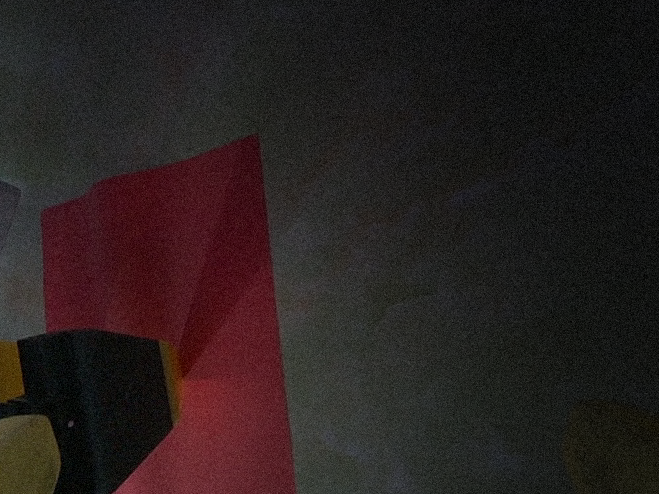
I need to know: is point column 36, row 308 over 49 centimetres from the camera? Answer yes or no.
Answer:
No.
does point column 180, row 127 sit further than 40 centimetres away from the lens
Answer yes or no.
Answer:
No.
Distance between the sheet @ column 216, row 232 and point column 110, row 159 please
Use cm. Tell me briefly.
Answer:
It's about 9.5 centimetres.
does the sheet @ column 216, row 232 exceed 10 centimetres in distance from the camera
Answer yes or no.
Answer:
Yes.
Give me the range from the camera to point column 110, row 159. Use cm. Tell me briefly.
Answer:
Roughly 27.3 centimetres from the viewpoint.
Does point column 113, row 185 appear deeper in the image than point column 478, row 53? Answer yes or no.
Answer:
Yes.
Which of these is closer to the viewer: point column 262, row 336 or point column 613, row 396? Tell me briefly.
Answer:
Point column 613, row 396 sits closer.
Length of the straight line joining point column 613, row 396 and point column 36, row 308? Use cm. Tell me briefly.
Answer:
Around 32.5 centimetres, point to point.
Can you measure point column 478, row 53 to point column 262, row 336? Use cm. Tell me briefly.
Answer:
Straight line: 13.2 centimetres.
